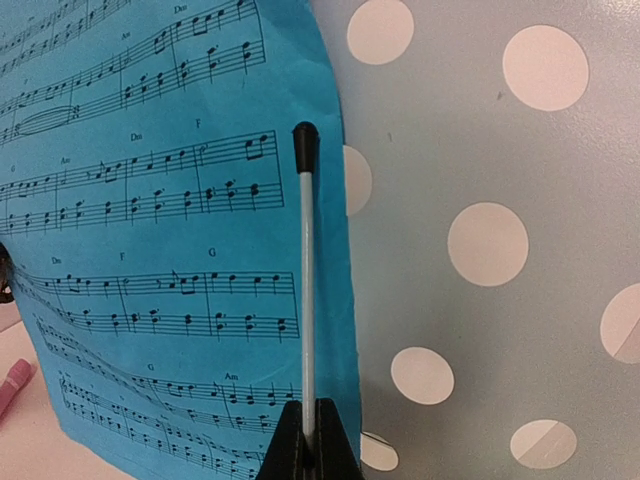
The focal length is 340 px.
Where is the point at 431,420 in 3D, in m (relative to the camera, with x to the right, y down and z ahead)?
(0.041, 0.062, 0.102)

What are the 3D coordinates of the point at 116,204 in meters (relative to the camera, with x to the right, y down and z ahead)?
(-0.070, -0.013, 0.109)

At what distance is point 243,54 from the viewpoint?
9.2 cm

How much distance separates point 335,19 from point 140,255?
99 millimetres

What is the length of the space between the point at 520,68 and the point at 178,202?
10.4 cm

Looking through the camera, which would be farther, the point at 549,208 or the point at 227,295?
the point at 227,295

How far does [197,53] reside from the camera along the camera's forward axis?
94 millimetres

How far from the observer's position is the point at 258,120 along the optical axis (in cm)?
9.1

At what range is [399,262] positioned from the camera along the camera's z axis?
0.098 m

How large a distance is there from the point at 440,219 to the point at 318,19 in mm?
69

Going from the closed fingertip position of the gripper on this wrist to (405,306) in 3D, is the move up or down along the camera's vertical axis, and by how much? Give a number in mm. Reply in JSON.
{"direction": "up", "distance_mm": 32}

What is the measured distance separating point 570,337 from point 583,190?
0.040m

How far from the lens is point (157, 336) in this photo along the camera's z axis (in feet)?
0.380

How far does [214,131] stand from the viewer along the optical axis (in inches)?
3.74

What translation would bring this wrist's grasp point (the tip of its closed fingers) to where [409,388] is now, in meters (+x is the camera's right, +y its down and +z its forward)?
(0.033, -0.003, 0.011)

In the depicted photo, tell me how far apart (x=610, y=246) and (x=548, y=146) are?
0.099 ft

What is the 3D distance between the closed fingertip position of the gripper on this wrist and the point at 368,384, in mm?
28

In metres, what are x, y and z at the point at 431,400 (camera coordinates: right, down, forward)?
(0.039, 0.053, 0.101)

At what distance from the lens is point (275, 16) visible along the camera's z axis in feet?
0.290

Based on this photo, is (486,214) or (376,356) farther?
(376,356)

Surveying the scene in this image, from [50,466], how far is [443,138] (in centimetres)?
74.3

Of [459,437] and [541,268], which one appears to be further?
[459,437]

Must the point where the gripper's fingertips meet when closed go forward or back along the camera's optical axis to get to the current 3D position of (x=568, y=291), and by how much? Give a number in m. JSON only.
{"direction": "back", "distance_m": 0.021}

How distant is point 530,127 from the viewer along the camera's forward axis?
0.070 meters

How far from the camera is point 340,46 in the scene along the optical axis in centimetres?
8.8
